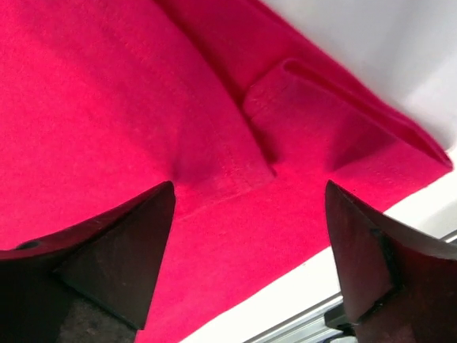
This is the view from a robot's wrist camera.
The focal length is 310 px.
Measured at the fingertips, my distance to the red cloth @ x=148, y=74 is 7 cm.
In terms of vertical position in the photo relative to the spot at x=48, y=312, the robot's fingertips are further up.
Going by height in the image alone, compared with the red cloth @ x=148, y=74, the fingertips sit lower.
